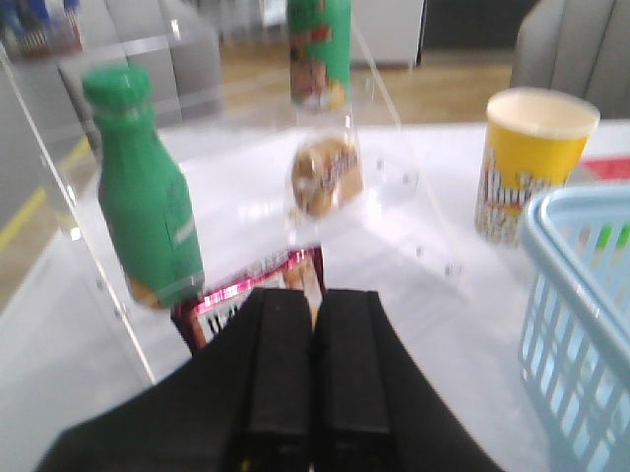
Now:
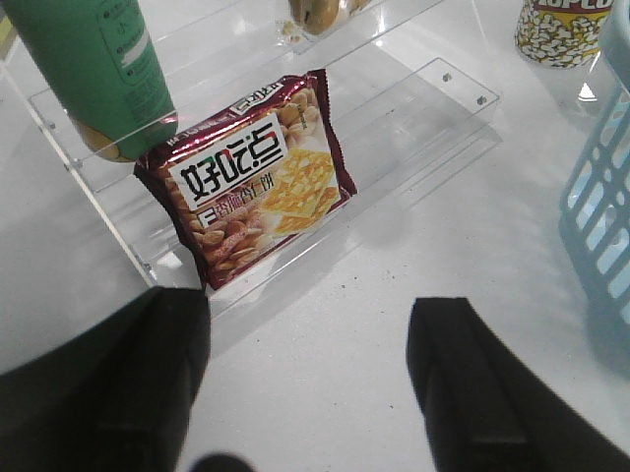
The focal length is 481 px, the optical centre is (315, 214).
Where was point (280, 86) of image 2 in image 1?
[286, 253]
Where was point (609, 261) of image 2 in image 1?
[558, 401]
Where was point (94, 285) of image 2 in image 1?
hidden
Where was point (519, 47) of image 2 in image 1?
[478, 230]
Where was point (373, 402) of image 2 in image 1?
out of view
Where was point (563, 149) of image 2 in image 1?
[519, 311]
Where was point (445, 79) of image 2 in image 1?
[418, 252]
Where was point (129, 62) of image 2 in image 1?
[179, 238]
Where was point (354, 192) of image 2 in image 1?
hidden
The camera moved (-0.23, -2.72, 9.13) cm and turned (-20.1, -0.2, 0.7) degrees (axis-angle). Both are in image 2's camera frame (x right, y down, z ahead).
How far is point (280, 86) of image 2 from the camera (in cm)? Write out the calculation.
Match in image 1: (286, 253)
Lens distortion: small
Corrected for the turn = (286, 253) rotated by (20.1, 0.2, -0.7) degrees = (286, 81)
Disparity in x = 286 - 280 = 6 px, too small to triangulate
Depth by eye ≈ 33.1 cm
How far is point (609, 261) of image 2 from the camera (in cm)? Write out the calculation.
Match in image 1: (558, 401)
Lens distortion: small
Corrected for the turn = (558, 401) rotated by (20.1, 0.2, -0.7) degrees = (545, 221)
Disparity in x = 545 - 609 = -64 px
Pixels from centre = 545 - 315 = 230 px
Depth = (focal length × move right - pixels from centre × move ahead) / disparity = (481 × (-0.23) - 230 × 9.13) / (-64) = (-110.63 - 2099.9) / (-64) = -2210.53 / (-64) = 34.5 cm
